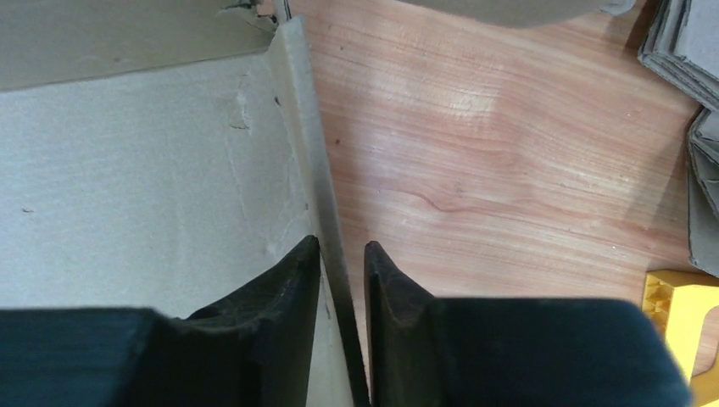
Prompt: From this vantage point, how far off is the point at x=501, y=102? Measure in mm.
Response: 150 mm

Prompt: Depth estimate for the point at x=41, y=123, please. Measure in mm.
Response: 134 mm

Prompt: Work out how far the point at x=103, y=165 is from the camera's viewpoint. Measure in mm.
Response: 141 mm

